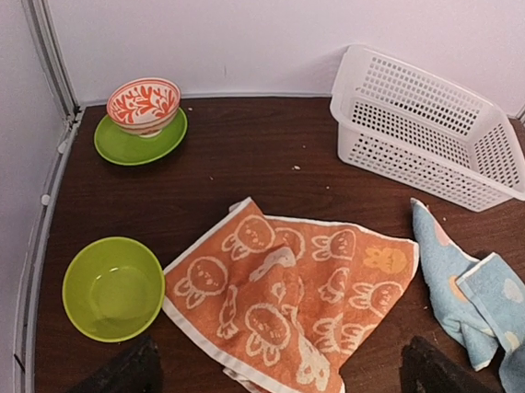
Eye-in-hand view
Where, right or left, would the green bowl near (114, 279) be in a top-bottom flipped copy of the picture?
left

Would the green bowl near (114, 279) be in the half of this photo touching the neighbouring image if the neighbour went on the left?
yes

